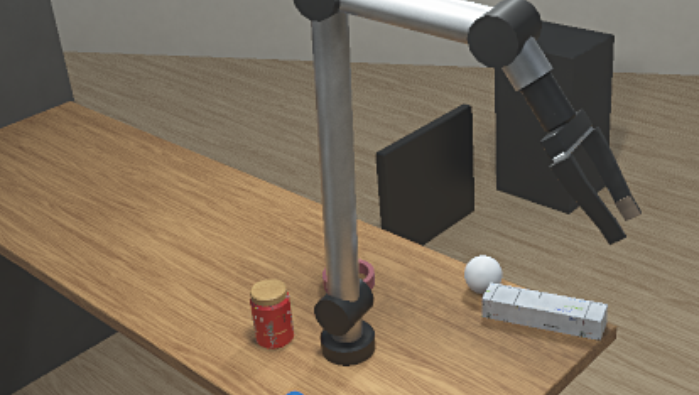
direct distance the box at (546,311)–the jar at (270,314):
45 centimetres
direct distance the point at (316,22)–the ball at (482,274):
59 centimetres
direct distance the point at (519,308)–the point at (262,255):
53 centimetres
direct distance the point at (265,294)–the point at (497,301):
39 centimetres
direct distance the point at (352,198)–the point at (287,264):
45 centimetres
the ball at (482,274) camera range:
164 centimetres
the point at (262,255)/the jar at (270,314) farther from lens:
The point at (262,255)
